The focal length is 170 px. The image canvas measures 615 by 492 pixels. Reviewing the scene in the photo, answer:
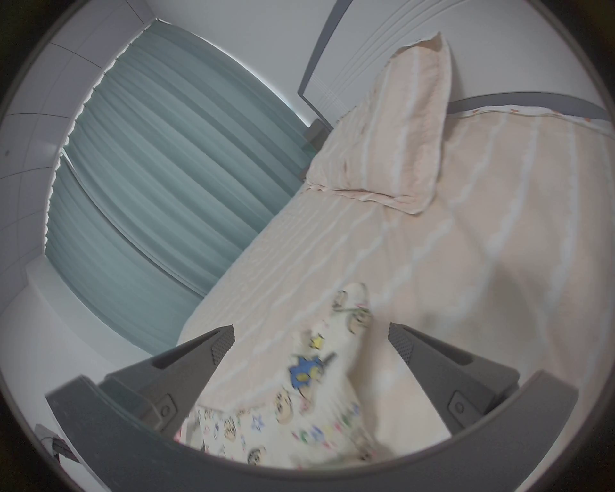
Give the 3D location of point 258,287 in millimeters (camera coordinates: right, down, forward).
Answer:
(-143, 121, 468)

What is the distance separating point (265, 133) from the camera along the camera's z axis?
1128 mm

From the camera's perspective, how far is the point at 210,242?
1.280 m

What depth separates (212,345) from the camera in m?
0.067

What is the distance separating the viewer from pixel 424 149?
0.223m

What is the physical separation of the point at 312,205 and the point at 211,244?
3.593ft

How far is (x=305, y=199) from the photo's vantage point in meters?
0.713

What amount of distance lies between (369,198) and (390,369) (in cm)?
28.8

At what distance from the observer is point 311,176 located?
66.9 cm

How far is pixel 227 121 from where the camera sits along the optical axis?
1.002 meters

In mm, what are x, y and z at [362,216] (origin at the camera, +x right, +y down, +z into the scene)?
(105, -56, 302)

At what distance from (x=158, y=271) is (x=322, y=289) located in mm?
1738

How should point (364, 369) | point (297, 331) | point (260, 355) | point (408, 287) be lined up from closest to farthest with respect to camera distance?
point (364, 369) < point (408, 287) < point (297, 331) < point (260, 355)

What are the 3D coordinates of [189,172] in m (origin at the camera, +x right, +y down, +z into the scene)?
(-0.909, -0.567, 1.048)

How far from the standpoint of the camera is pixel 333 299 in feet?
0.734

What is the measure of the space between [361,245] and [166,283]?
1.818 metres

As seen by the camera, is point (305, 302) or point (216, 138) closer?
point (305, 302)

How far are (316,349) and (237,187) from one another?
1297 millimetres

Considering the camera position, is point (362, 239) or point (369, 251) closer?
point (369, 251)

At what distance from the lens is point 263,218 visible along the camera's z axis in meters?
1.333

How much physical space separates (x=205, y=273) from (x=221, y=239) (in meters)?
0.366

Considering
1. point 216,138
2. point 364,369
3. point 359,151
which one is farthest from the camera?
point 216,138

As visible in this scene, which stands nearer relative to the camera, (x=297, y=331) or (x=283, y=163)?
(x=297, y=331)
